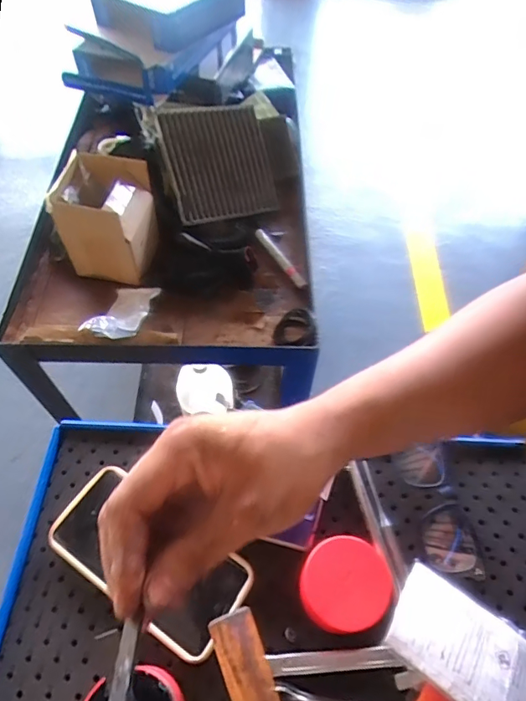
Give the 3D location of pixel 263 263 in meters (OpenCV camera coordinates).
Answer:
(0.001, -0.144, 0.777)

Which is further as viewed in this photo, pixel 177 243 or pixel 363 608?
pixel 177 243

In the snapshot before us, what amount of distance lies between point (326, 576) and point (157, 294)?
504 mm

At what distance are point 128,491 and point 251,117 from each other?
76.1 cm

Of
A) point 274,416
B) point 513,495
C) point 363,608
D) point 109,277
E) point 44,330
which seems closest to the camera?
point 274,416

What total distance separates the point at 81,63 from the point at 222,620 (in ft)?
2.838

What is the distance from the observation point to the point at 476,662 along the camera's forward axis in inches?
13.83

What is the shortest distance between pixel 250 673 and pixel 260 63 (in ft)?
3.623

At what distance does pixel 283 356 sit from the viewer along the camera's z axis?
0.679m

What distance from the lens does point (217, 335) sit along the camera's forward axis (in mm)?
715

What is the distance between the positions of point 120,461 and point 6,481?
1.281 metres

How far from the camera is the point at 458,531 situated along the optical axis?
41.4 centimetres

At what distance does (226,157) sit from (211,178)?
1.90 inches

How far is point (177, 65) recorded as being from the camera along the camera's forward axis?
0.795 metres

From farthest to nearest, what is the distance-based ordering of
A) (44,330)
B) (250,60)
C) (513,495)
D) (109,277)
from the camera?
(250,60) → (109,277) → (44,330) → (513,495)

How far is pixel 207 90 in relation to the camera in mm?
826

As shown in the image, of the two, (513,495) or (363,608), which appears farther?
(513,495)

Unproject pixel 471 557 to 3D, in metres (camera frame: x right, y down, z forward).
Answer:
(0.176, 0.175, 0.395)

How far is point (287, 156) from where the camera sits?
0.852 meters

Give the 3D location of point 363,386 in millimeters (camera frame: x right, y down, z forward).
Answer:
(61, 22, 287)

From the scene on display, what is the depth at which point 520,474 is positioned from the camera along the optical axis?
444 mm

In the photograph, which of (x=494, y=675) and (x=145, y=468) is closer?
(x=145, y=468)

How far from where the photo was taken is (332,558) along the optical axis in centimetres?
36.4
